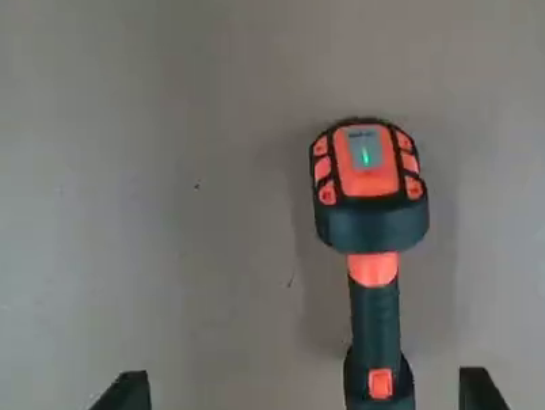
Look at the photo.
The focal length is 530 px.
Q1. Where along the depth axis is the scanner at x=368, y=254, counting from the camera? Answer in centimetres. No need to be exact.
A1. 31 cm

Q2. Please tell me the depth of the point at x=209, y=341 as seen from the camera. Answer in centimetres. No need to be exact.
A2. 41 cm

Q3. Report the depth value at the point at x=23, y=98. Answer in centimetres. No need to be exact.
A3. 38 cm

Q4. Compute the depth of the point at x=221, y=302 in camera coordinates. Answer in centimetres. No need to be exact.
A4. 40 cm

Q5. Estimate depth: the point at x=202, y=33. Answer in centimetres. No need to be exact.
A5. 36 cm

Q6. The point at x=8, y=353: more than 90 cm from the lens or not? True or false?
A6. False

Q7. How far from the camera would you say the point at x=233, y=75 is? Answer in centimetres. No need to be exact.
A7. 36 cm

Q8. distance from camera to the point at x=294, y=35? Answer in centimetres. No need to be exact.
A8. 35 cm

